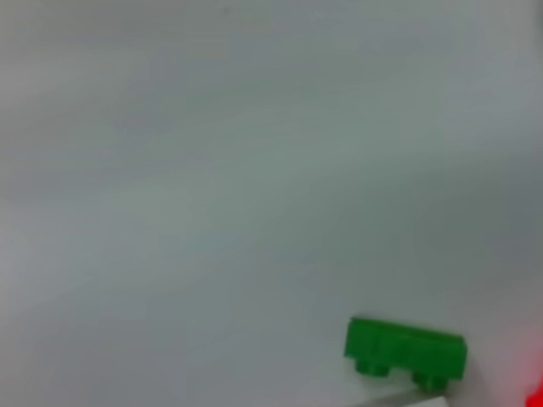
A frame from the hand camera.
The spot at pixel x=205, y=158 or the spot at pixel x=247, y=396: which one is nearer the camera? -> the spot at pixel x=247, y=396
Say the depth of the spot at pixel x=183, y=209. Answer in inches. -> roughly 10.3 inches
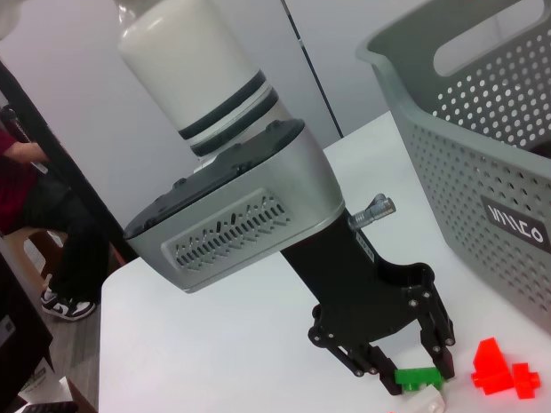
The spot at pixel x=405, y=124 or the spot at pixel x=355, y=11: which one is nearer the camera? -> the spot at pixel x=405, y=124
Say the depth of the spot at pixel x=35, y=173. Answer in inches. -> roughly 83.4 inches
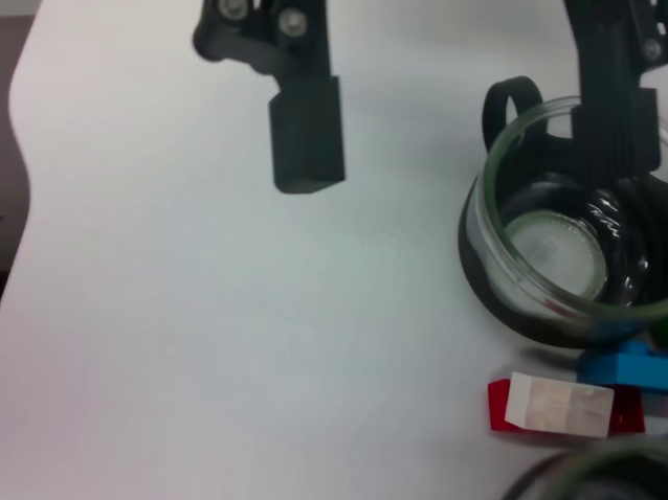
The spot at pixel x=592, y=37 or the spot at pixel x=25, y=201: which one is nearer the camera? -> the spot at pixel x=592, y=37
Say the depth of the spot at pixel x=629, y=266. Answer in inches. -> roughly 8.8 inches
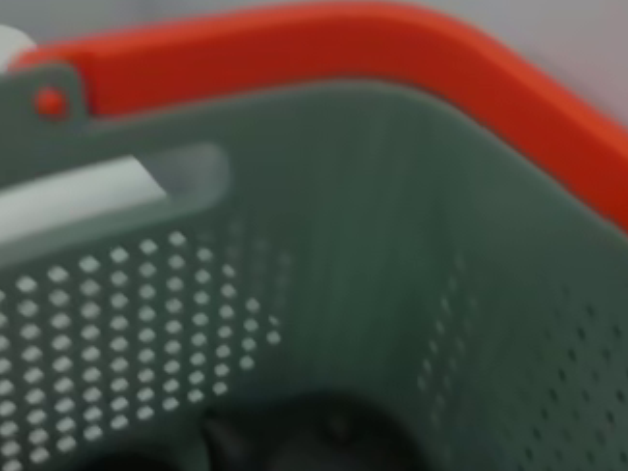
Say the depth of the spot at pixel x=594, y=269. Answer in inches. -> roughly 13.8 inches
